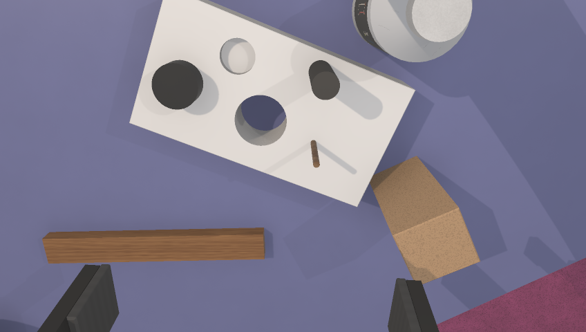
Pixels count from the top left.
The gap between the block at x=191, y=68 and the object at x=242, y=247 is 7 centimeters.
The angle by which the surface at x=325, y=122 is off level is 0 deg.
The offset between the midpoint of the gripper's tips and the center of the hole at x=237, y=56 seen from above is 5 centimeters.
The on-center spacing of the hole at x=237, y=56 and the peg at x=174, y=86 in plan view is 5 centimeters.
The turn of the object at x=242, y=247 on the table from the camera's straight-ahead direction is 88 deg.
